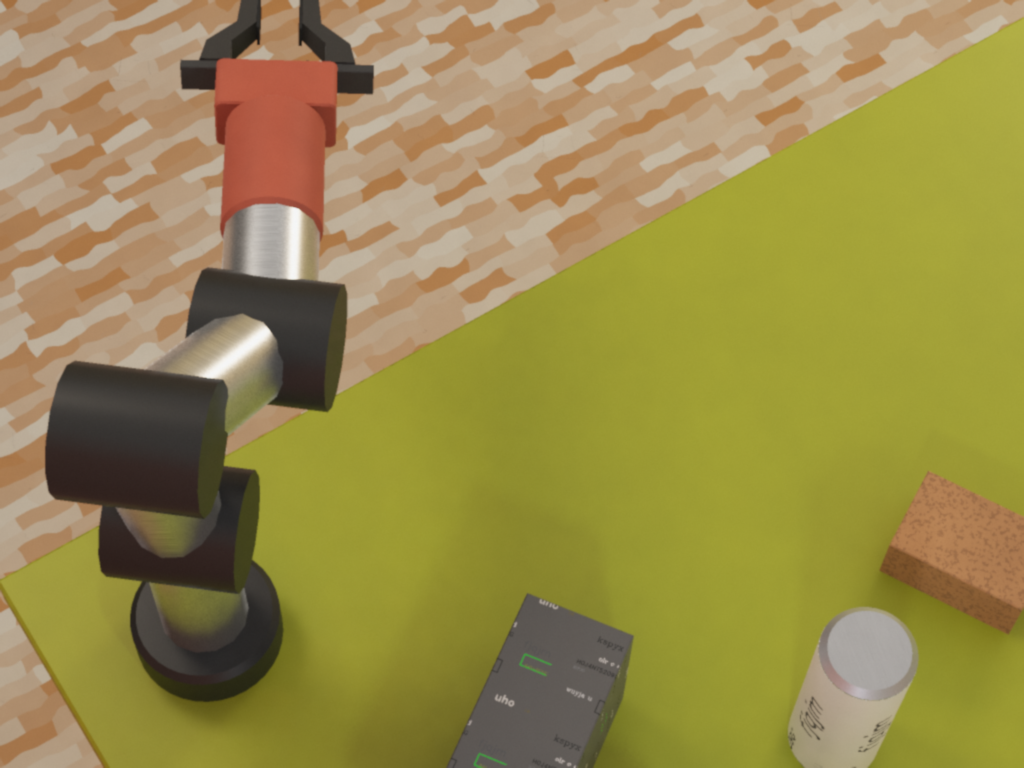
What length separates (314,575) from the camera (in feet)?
4.27

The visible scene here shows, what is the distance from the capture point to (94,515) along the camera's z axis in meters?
2.10

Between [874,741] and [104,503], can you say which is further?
[874,741]

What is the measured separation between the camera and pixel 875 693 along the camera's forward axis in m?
1.13

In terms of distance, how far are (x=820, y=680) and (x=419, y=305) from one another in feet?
3.72

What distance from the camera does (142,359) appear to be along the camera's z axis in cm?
218.9

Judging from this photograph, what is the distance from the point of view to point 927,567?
4.186 feet

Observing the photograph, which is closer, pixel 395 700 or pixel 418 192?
pixel 395 700

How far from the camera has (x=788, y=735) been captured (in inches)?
49.24

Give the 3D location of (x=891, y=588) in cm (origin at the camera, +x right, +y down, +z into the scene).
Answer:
(23.0, 12.4, 130.5)

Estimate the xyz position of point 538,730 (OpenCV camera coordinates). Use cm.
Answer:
(1.4, 18.6, 115.6)

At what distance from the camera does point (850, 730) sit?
1172 mm

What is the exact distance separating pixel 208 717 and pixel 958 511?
0.46 m

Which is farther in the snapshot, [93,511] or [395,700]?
[93,511]

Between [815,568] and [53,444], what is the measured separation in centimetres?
51.6

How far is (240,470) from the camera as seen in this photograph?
3.749 feet

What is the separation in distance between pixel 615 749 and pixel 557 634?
107 mm

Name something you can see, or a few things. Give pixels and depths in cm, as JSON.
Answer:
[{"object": "box", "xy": [961, 552], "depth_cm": 127.6}]
